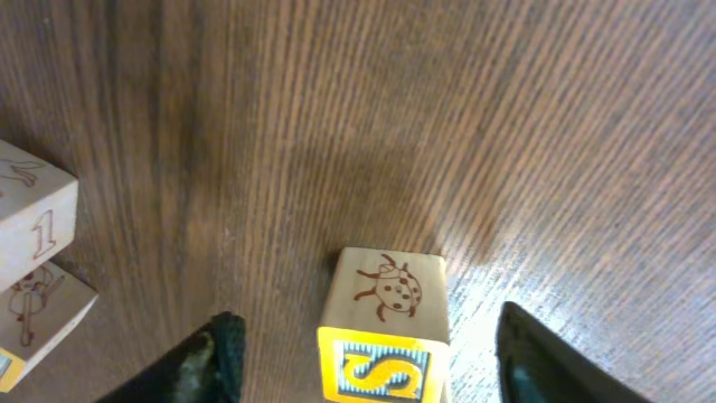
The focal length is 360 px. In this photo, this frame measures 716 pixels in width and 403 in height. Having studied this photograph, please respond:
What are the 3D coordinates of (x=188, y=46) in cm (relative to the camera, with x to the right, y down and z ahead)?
(-4.1, -3.8, 8.7)

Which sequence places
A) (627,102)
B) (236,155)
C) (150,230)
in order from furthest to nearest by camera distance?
(150,230)
(236,155)
(627,102)

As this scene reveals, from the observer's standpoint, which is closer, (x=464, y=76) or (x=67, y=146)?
(x=464, y=76)

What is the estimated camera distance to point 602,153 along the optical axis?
0.08 meters

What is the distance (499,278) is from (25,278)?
0.16 m

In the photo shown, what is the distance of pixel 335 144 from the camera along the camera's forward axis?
3.70 inches

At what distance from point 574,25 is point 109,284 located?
16.8 cm

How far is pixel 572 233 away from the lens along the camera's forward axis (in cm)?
9.6

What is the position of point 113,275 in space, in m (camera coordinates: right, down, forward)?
(-0.092, 0.028, 0.135)

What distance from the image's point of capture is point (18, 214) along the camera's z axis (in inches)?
3.75

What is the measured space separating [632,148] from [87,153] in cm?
14.7

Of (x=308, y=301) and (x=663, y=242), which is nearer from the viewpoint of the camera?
(x=663, y=242)

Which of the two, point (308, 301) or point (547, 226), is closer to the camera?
point (547, 226)

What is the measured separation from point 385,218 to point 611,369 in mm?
93

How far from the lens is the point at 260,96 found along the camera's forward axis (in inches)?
3.57

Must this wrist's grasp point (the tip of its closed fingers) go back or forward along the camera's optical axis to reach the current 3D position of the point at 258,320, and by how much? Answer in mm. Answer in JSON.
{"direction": "forward", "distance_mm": 39}

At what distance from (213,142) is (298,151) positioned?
0.02 m

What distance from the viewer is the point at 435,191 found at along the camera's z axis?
0.315 feet

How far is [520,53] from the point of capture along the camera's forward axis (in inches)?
3.00

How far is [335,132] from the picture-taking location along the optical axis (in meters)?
0.09

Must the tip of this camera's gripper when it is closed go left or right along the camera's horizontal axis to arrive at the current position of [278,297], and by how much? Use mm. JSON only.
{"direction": "left", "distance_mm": 27}

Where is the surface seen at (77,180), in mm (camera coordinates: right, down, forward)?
(-88, -7, 113)

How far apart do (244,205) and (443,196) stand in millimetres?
58

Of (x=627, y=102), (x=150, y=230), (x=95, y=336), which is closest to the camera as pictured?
(x=627, y=102)

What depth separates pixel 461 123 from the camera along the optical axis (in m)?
0.09

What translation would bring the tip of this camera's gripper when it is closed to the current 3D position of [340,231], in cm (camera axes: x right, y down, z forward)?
(-0.4, -2.5, 1.2)

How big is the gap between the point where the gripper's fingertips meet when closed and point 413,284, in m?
0.02
